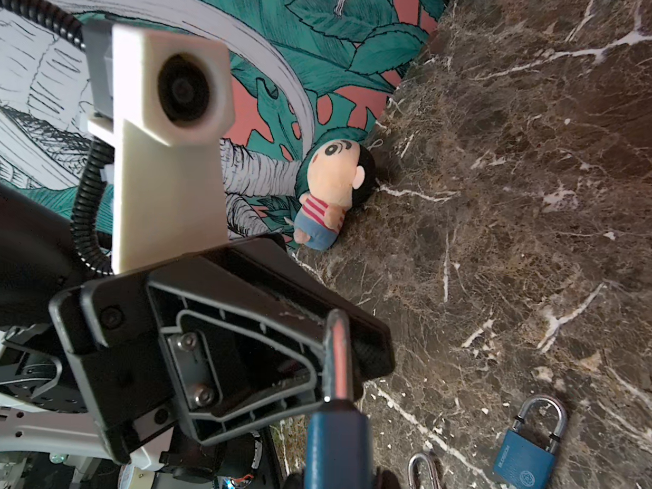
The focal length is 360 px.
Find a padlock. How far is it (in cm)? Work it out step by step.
Location: (524, 463)
Opposite edges: (515, 487), (550, 396)
Apparent span = √((550 − 515)² + (487 − 396)²) = 97 px
True span ≈ 7.3 cm
Distance = focal length × true span / apparent span = 360 × 7.3 / 97 = 27.1 cm
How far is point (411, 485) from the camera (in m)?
0.346
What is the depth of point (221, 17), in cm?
54.6
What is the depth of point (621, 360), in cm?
26.3
